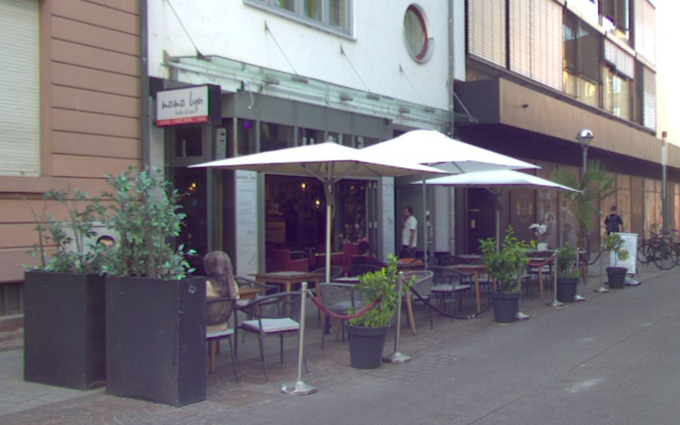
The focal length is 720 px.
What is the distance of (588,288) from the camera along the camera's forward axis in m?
15.1

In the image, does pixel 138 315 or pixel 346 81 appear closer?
pixel 138 315

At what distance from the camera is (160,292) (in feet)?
19.9

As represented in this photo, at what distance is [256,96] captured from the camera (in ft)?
39.0

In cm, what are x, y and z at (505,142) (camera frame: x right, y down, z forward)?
(453, -186, 1923)

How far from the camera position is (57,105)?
9.18 meters

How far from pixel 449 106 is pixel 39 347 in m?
10.8

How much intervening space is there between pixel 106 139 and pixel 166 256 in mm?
3952

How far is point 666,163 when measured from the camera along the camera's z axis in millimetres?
24972

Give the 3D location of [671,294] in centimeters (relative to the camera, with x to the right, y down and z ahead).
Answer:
(672, 164, 1378)

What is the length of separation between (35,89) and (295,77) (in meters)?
3.73

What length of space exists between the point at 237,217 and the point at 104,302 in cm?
501

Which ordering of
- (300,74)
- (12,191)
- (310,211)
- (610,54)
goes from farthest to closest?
(610,54)
(310,211)
(300,74)
(12,191)

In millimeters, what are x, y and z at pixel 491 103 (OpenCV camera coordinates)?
(3559, -2490, 16452)

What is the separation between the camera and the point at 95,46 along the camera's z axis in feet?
31.6

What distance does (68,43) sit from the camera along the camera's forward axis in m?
9.29

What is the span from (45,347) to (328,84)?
21.7 feet

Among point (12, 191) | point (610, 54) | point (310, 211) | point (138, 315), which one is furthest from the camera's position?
point (610, 54)

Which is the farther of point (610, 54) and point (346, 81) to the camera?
point (610, 54)

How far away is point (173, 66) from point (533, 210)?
531 inches

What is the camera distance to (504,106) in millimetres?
16427

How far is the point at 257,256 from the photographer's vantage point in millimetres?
11920
